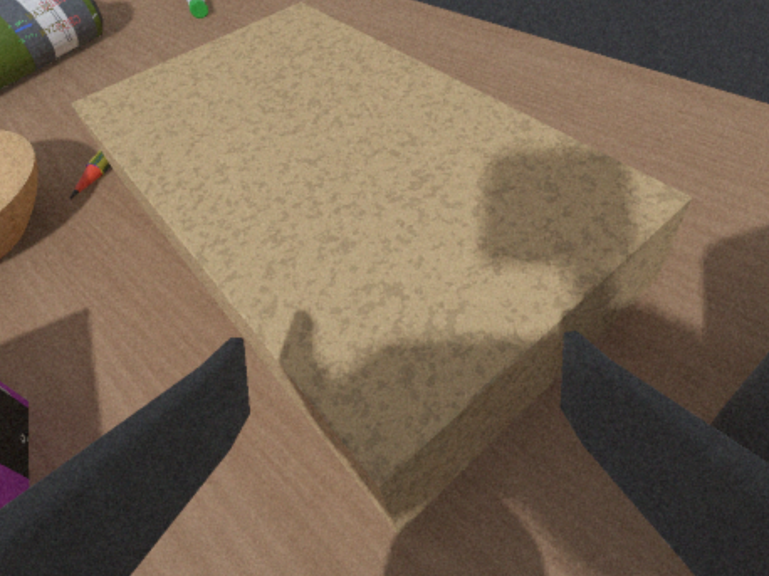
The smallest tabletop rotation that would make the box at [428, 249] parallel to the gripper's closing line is 50 degrees.
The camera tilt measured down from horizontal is 53 degrees.
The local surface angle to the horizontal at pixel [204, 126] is 0 degrees.
